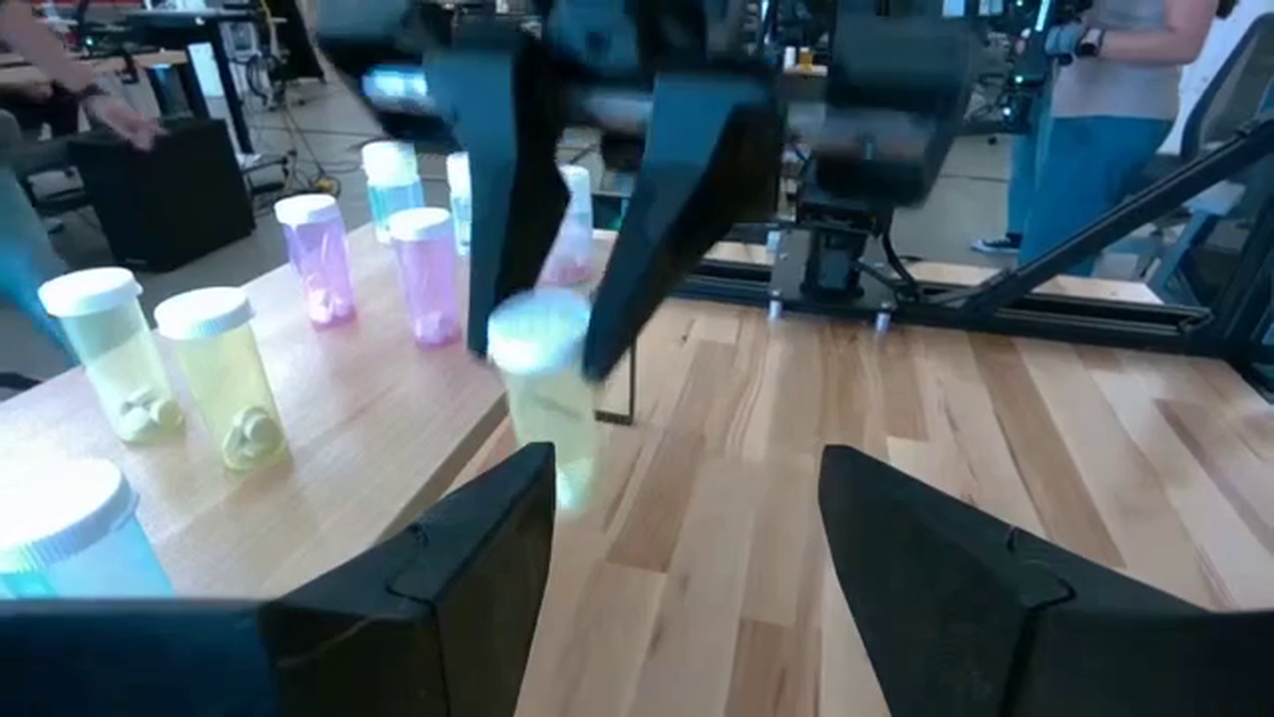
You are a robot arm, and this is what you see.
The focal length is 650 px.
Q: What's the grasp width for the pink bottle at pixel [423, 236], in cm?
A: 2.5
